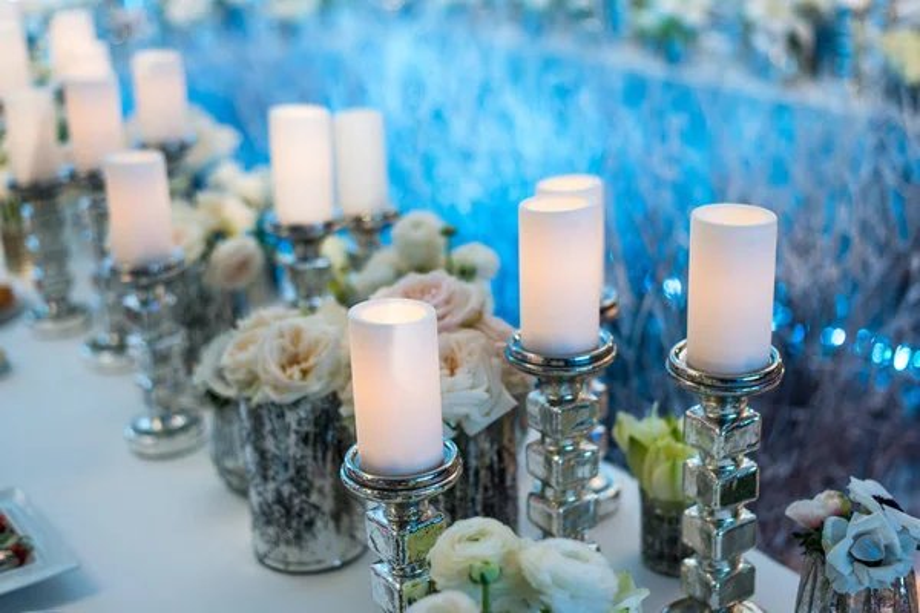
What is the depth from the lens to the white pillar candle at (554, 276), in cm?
89.6
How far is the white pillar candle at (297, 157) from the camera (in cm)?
134.2
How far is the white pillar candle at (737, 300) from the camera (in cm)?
83.9
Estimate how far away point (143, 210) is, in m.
1.30
